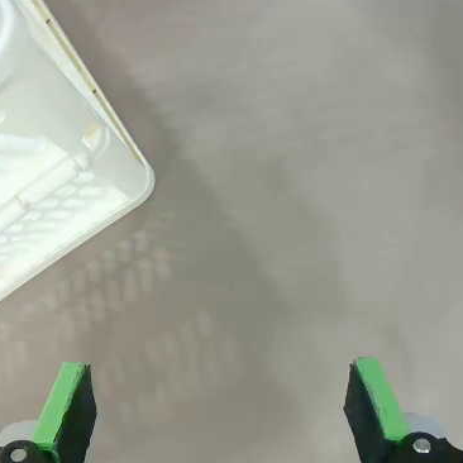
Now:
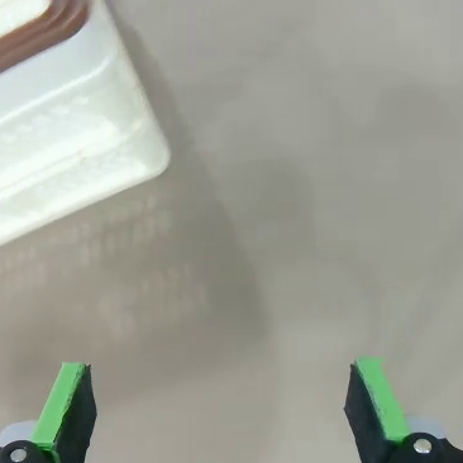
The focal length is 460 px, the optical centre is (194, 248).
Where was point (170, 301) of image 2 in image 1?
[189, 365]
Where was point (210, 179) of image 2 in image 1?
[212, 194]
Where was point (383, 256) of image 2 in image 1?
[453, 252]
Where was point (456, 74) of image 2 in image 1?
out of view
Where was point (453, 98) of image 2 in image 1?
out of view
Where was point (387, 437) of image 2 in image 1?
on the gripper
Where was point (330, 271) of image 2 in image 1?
[391, 286]
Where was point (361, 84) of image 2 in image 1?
[378, 38]
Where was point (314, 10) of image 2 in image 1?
out of view
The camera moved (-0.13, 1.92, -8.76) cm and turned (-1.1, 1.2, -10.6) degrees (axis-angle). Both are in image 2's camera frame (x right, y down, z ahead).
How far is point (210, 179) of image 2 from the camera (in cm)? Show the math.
In image 1: (212, 194)
Lens distortion: small
With the camera's turn undone = (212, 194) rotated by (1.1, -1.2, 10.6) degrees = (213, 188)
Parallax in y = 188 - 179 = 9 px, too small to triangulate
Estimated depth ≈ 34.9 cm
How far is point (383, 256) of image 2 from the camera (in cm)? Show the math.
In image 1: (453, 252)
Lens distortion: too large to triangulate
Estimated depth ≈ 32.6 cm
